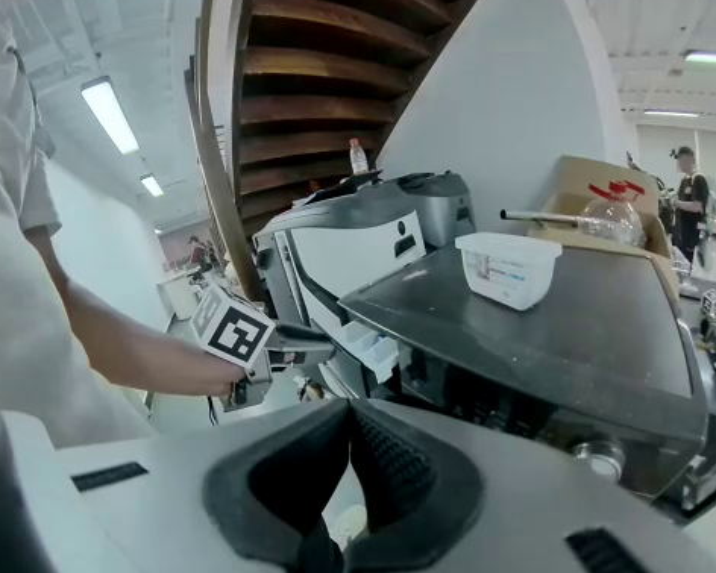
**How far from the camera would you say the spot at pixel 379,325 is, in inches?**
about 14.8 in

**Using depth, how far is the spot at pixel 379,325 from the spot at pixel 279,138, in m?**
about 1.500 m

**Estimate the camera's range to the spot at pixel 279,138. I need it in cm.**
about 131.5 cm

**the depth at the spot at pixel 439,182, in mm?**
about 1170 mm

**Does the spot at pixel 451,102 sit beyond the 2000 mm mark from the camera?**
nope

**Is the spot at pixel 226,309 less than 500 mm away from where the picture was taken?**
yep

